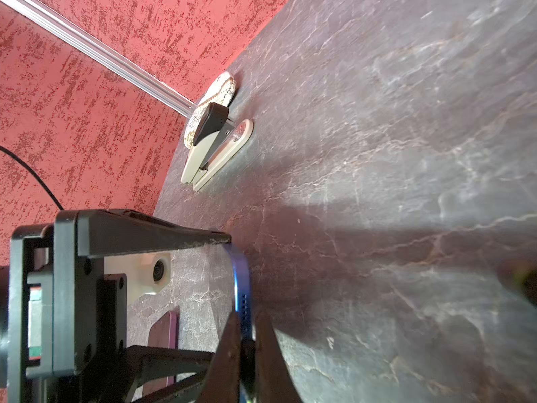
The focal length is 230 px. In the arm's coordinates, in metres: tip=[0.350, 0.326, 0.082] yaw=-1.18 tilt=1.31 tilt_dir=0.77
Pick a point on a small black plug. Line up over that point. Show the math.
Small black plug: at (248, 352)
Spot straight below the gripper: (344, 341)
Error right in the image ≈ 0.010 m (as if seen from straight overhead; perspective puts the point's pixel left of the landing spot)
Error up in the image ≈ -0.010 m
Image right, in the arm's axes = (cos(yaw), sin(yaw)) = (cos(-1.18), sin(-1.18)) = (0.381, -0.925)
Image up, in the arm's axes = (-sin(yaw), cos(yaw)) = (0.925, 0.381)
Move = error right · image right + error up · image up = 0.010 · (0.381, -0.925) + (-0.010) · (0.925, 0.381) = (-0.005, -0.013) m
Goal = tip + move = (0.350, 0.326) + (-0.005, -0.013) = (0.345, 0.313) m
Distance to move = √((-0.005)² + (-0.013)²) = 0.014 m
Lined up already (within 0.02 m)? 0.014 < 0.02, so yes
